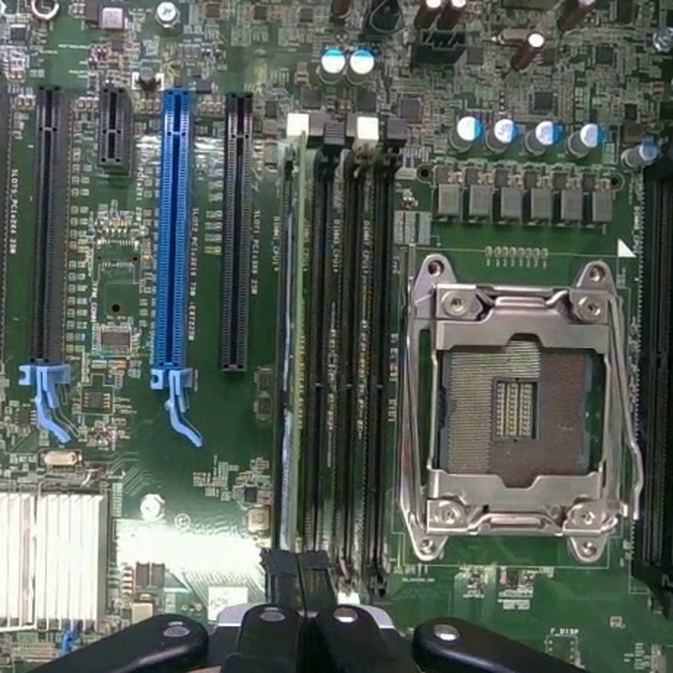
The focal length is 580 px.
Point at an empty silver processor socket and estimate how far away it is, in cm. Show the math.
Position in the image: (524, 391)
Edge pixels: (520, 534), (523, 286)
Apparent span = sqrt((523 - 520)^2 + (534 - 286)^2) = 248 px
True span ≈ 8.4 cm
Distance from the camera = focal length * true span / apparent span = 580 * 8.4 / 248 = 19.6 cm
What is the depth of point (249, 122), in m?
0.192
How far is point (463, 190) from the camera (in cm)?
19.7
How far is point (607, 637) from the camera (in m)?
0.199
